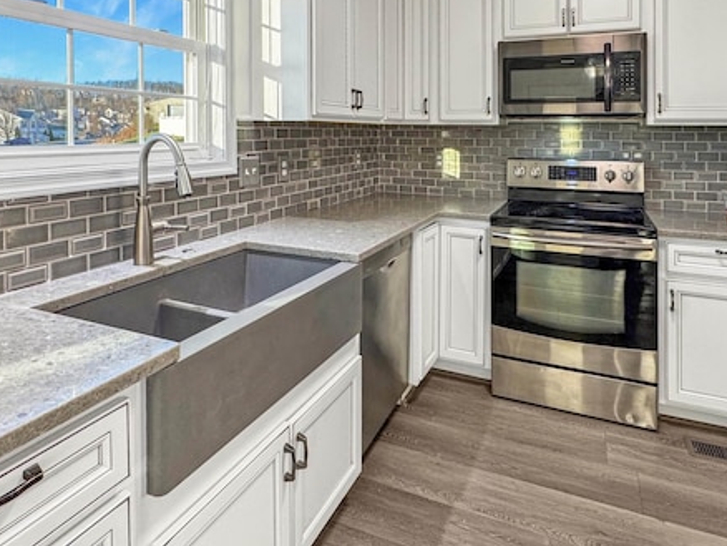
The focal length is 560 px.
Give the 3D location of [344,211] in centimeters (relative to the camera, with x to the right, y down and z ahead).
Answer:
(-10, -34, 306)

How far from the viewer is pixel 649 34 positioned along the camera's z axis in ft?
8.94

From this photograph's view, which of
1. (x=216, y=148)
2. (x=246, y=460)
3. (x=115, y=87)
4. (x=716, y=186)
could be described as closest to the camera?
(x=246, y=460)

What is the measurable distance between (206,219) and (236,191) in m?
0.23

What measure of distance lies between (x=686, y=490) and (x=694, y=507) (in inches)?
4.2

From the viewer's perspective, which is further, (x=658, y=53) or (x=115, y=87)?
(x=658, y=53)

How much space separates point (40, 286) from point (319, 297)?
79 centimetres

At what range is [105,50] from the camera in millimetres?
1932

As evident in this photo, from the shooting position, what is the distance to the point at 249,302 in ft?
7.40

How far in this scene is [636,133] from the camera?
3.09 m

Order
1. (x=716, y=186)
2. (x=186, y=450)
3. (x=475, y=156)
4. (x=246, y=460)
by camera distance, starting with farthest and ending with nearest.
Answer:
(x=475, y=156), (x=716, y=186), (x=246, y=460), (x=186, y=450)

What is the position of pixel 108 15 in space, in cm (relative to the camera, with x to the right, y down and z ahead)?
(-86, -87, 194)

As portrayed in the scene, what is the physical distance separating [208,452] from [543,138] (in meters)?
2.80

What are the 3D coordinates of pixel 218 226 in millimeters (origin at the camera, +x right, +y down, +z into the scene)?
(-595, -195, 2368)

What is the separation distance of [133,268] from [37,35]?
741 millimetres

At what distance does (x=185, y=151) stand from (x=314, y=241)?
2.07 ft

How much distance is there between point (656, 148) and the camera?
3.06 m

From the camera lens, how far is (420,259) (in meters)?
2.83

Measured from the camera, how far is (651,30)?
272cm

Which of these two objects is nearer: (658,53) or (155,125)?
(155,125)

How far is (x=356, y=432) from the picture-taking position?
2061mm

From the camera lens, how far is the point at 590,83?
281cm

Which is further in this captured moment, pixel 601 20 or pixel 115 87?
pixel 601 20
